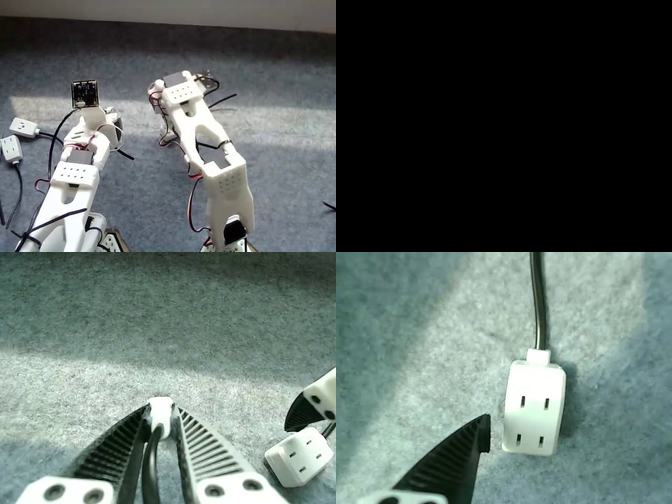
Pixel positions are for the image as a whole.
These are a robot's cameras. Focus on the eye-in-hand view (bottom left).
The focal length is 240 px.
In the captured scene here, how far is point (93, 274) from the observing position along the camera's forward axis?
266mm

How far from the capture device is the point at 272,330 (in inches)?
10.33

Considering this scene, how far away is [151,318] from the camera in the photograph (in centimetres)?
24.8

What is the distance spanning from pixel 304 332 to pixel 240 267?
4.55 inches

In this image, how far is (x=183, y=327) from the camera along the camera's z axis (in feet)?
0.815

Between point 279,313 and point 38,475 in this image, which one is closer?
point 38,475

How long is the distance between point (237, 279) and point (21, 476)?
297 mm

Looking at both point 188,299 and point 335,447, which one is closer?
point 335,447

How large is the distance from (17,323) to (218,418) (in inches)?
8.12

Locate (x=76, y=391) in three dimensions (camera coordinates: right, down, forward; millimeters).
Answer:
(-78, 11, 202)

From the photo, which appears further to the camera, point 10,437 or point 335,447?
point 335,447

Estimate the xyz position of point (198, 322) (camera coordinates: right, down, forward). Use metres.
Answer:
(0.032, -0.059, 0.253)

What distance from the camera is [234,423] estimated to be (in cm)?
20.8

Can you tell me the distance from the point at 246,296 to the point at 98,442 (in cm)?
25.2

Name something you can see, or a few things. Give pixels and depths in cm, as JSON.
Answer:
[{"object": "small white two-prong plug", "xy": [160, 409], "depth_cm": 13.3}, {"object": "white outlet socket", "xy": [298, 457], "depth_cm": 18.9}]

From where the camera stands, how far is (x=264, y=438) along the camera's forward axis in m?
0.205

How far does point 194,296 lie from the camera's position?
0.271 metres

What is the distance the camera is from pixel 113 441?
10.2 centimetres
